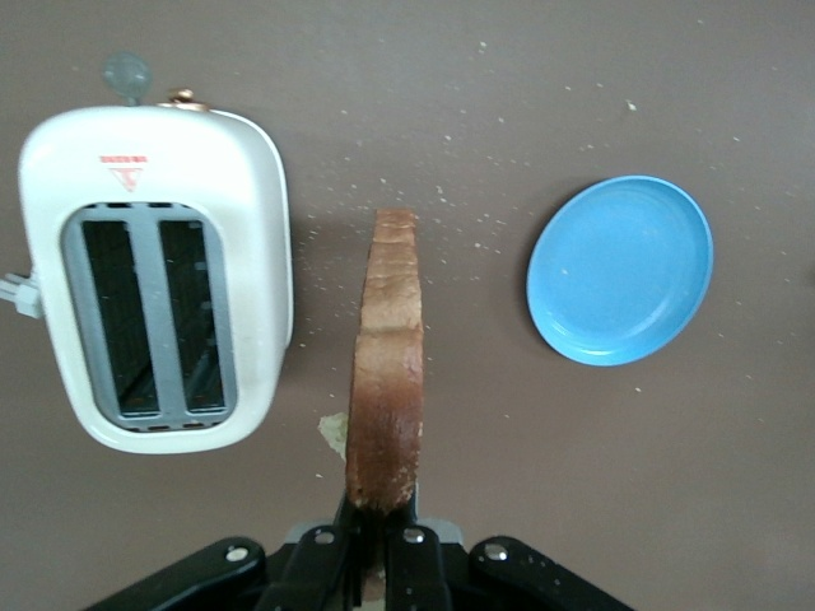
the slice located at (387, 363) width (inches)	0.7
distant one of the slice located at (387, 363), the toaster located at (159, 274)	toaster
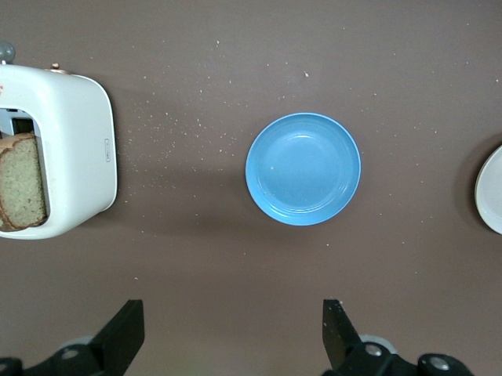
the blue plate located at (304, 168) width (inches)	7.9
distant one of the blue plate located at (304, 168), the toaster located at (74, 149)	blue plate
